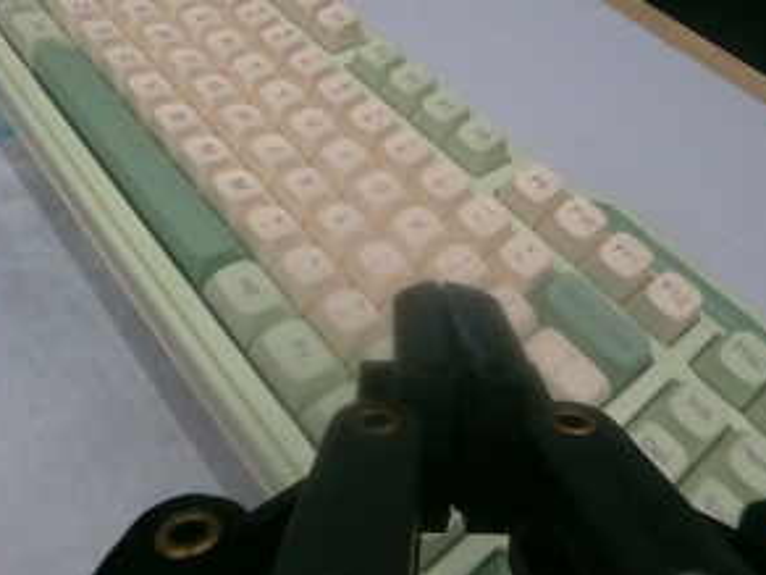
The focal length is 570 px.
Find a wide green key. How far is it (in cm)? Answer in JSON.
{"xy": [591, 324], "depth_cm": 16.4}
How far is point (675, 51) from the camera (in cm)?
37.7
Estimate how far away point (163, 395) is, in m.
0.161
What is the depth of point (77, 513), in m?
0.138
